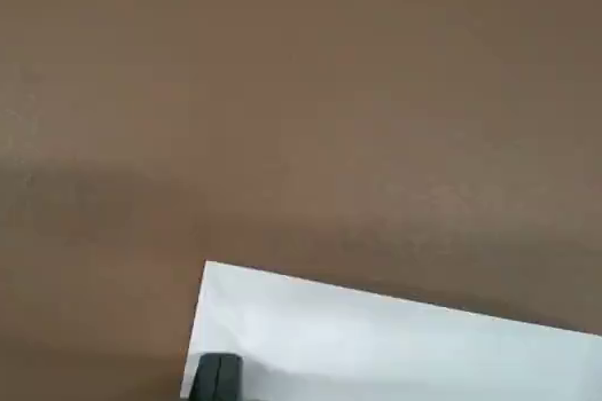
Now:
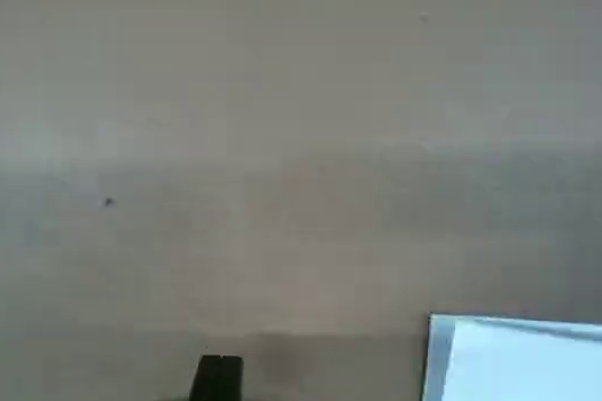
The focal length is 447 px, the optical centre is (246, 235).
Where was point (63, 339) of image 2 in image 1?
out of view
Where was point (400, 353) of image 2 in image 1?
[167, 306]
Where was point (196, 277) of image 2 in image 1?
out of view
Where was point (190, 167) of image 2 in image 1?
out of view
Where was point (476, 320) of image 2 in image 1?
[256, 276]
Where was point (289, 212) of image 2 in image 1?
[54, 118]
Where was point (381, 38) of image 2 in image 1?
out of view
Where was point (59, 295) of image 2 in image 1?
out of view
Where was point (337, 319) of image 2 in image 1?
[97, 256]
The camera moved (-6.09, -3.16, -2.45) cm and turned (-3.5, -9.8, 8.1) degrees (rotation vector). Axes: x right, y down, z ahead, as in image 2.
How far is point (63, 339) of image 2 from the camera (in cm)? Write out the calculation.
Same point in image 1: out of view, so can't triangulate
Depth by eye ≈ 19.5 cm
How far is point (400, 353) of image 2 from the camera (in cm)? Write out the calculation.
Same point in image 1: (167, 306)
Lens distortion: small
Corrected for the turn = (167, 306) rotated by (3.5, 9.8, -8.1) degrees = (253, 282)
Parallax in x = 253 - 400 = -147 px
Pixels from centre = 253 - 246 = 7 px
Depth = (focal length · move right - pixels from centre · move ahead) / parallax = (447 · (-6.09) - 7 · (-2.45)) / (-147) = (-2722.23 - (-17.15)) / (-147) = -2705.08 / (-147) = 18.4 cm
